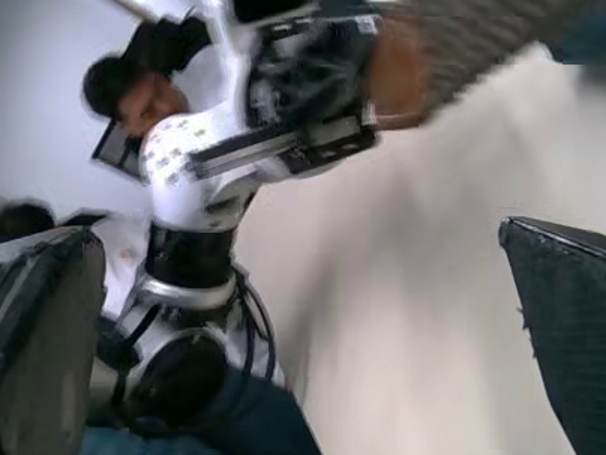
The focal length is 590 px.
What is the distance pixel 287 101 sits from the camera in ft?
0.778

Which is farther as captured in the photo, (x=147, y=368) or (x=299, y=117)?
(x=147, y=368)

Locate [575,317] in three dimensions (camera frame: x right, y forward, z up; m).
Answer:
(0.037, 0.081, -0.012)

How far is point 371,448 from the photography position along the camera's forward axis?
0.324 meters

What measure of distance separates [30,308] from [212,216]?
28.4 cm

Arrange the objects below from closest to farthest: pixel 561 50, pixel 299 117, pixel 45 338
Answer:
pixel 45 338 → pixel 299 117 → pixel 561 50

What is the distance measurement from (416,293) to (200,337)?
13.6 cm

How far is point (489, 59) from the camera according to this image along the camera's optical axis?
16.4 centimetres

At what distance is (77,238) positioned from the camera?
0.281ft

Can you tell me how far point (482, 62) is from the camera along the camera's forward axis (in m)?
0.167

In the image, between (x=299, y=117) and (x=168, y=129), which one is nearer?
(x=299, y=117)

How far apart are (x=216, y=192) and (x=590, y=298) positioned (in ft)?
0.899

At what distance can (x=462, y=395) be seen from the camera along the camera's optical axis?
280 mm

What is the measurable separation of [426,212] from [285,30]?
18.7 centimetres

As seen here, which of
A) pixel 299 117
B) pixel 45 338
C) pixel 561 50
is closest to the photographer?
pixel 45 338

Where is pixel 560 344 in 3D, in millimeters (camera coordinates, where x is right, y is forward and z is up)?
(37, 87, -17)

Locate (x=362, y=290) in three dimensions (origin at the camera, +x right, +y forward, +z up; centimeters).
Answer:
(4.1, 42.2, -4.4)

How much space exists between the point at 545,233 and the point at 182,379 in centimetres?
30.7

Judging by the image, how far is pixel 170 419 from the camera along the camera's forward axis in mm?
365

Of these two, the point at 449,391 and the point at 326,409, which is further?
the point at 326,409

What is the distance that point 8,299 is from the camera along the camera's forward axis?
0.214 feet

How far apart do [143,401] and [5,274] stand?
31.0 cm

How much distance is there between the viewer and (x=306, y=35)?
23.9cm
